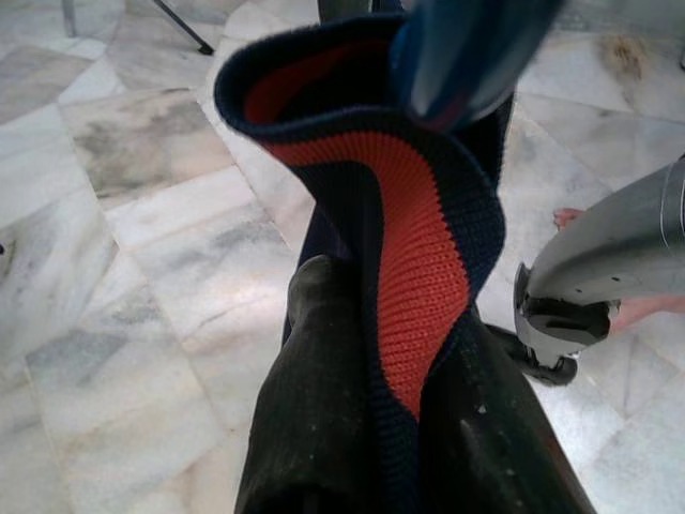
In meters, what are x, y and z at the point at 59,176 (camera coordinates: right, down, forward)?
(-0.681, -0.188, 1.016)

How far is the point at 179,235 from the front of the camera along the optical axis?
0.93 meters

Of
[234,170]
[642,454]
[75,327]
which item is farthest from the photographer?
[234,170]

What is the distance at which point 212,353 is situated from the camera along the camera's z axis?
2.681 feet

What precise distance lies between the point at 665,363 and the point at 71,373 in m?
1.09

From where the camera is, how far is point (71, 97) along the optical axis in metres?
1.12

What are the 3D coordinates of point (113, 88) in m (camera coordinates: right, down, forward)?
(-0.611, -0.439, 1.126)

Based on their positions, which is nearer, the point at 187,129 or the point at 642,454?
the point at 642,454

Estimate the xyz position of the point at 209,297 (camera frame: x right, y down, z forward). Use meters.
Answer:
(-0.277, 0.083, 0.866)

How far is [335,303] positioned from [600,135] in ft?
3.68

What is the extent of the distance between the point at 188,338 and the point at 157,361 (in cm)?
6.9

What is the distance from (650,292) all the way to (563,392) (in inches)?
19.03

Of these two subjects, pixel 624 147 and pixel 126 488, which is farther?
pixel 624 147

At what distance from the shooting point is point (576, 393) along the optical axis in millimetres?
747

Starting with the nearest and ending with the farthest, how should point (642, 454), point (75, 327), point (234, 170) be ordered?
point (642, 454) < point (75, 327) < point (234, 170)

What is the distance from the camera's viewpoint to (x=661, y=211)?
285 mm

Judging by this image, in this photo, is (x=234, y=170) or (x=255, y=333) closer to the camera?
(x=255, y=333)

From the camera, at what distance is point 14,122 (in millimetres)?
1094

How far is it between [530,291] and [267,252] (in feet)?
1.90

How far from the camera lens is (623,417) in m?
0.73

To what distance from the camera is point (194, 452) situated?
2.448 ft

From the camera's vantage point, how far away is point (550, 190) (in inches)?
36.64

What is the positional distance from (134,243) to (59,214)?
0.21 m
